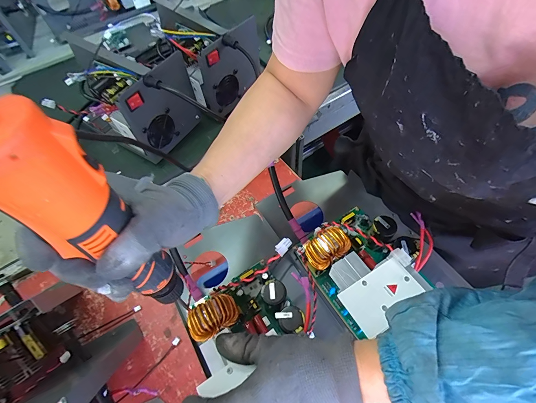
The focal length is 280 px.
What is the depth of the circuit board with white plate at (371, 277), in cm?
35.4
